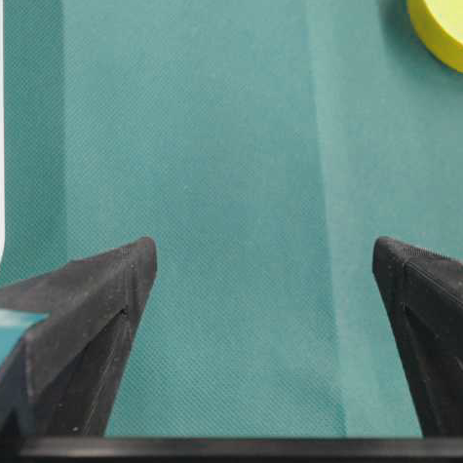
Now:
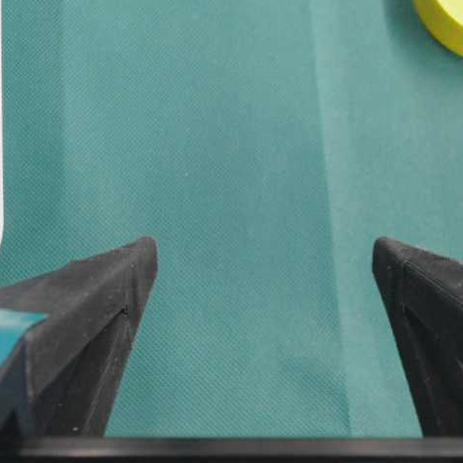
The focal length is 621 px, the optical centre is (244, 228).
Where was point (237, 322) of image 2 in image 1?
[235, 333]
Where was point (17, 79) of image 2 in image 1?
[18, 93]
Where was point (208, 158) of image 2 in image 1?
[206, 171]
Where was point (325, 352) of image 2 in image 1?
[321, 364]
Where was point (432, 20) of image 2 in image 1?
[428, 36]
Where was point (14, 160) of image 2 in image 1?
[15, 173]
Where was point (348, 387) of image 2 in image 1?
[345, 399]
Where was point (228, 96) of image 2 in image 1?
[227, 109]
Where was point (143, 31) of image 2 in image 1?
[143, 46]
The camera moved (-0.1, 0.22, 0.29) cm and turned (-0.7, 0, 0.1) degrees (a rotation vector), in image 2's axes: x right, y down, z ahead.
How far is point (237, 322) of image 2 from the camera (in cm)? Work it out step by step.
Match in image 1: (235, 333)
Lens distortion: small
Without the rotation = (235, 333) rotated by (0.7, 0, -0.1) degrees = (235, 325)
Shift in y = 325 − 322 = 3 px, too small to triangulate
Depth ≈ 24.2 cm
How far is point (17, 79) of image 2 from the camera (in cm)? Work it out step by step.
Match in image 1: (18, 93)
Lens distortion: small
Without the rotation = (18, 93) rotated by (0.7, 0, -0.1) degrees = (17, 85)
Shift in y = 85 − 79 = 6 px, too small to triangulate
Depth ≈ 25.7 cm
